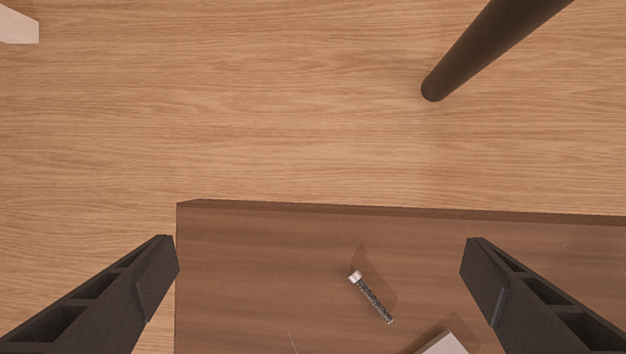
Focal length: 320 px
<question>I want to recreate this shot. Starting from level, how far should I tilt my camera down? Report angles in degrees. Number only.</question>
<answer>83</answer>
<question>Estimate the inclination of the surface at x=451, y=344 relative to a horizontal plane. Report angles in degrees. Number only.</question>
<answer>0</answer>
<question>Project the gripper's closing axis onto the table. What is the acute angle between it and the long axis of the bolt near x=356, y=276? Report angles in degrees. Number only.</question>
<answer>51</answer>
